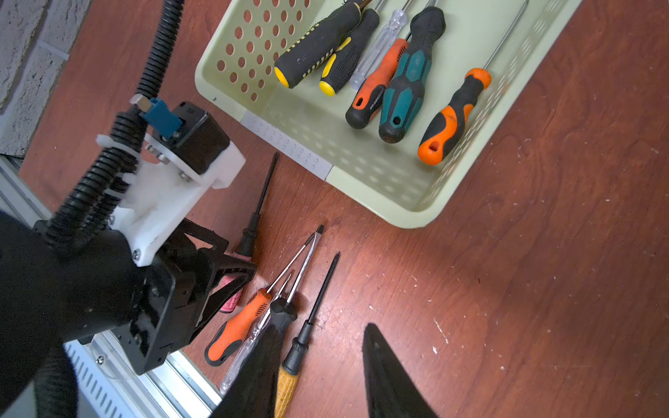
Please say whether the screwdriver at pixel column 444, row 131 lies to the right of the robot's hand. Write 1 for yes and 0 for no.
Answer: 1
How far to the left or right of where the gripper is pointing is the pale green bin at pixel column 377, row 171? (Unit: cm) Digits only. Positive means right.
Answer: +4.7
Robot, how far up or down in your own frame do you need to shift to line up with the screwdriver at pixel column 444, row 131? (Unit: cm) Digits only. Positive means up.
Answer: +5.5
